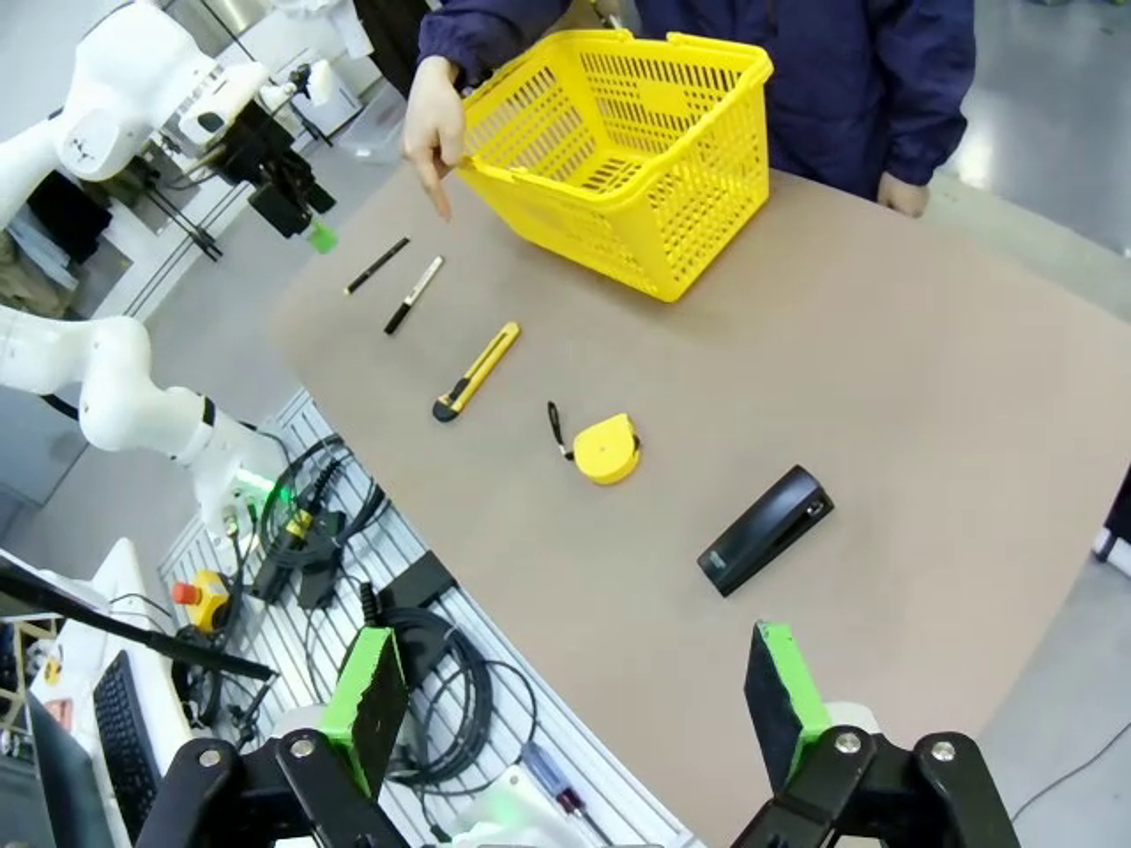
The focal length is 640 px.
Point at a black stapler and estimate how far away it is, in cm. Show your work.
Position in the image: (796, 502)
Edges: (707, 577), (818, 484)
Size in the image = √((818 - 707)² + (577 - 484)²) = 145 px
Real size ≈ 11.2 cm
Depth = focal length × real size / size in the image = 640 × 11.2 / 145 = 49.4 cm
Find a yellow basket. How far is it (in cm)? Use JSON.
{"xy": [619, 145], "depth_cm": 82.4}
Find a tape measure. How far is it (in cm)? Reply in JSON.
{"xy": [607, 449], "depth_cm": 59.1}
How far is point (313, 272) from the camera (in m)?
1.058
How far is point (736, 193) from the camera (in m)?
0.624
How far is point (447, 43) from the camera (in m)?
0.582
